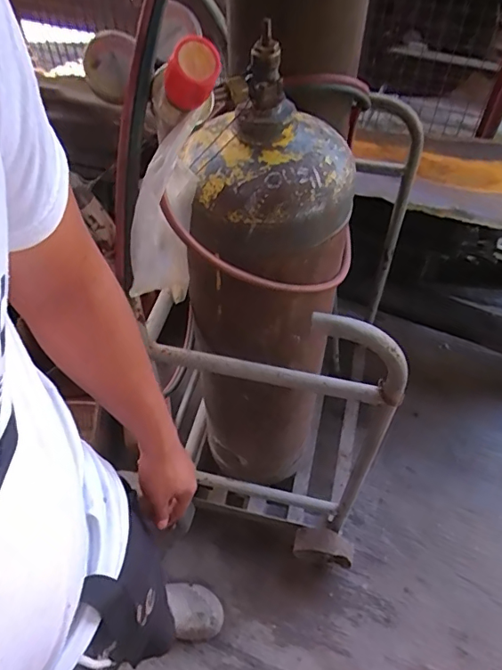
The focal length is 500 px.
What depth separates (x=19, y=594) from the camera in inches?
10.59

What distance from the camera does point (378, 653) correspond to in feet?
3.587

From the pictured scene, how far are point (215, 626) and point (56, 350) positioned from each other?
935 millimetres

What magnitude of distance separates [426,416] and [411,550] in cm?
38.5

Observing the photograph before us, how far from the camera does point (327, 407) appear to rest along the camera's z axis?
55.95 inches

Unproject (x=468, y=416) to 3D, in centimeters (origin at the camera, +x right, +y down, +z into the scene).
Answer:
(62.0, 23.3, 144.1)

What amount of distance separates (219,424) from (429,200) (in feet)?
2.178

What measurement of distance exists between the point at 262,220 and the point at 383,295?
0.857 metres

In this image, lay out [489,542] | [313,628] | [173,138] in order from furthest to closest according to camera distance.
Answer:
[489,542] → [313,628] → [173,138]

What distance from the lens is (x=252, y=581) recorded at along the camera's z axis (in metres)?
1.190

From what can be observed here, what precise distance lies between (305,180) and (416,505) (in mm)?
983

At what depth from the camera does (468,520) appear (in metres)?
1.276

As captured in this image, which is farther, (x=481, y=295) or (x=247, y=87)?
(x=481, y=295)

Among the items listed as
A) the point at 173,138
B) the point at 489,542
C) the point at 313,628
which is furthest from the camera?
the point at 489,542

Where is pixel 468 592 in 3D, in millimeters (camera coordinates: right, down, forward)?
(508, 601, 1169)

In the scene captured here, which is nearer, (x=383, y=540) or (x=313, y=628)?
(x=313, y=628)

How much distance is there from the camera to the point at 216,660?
43.02 inches

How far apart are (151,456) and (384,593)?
882mm

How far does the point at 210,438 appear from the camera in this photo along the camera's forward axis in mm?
1185

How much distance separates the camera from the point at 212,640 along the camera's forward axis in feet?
3.661

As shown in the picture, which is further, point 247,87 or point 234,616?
point 234,616

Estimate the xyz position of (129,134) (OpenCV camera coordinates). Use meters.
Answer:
(-0.131, -0.216, 0.547)

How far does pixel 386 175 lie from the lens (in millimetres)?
1071
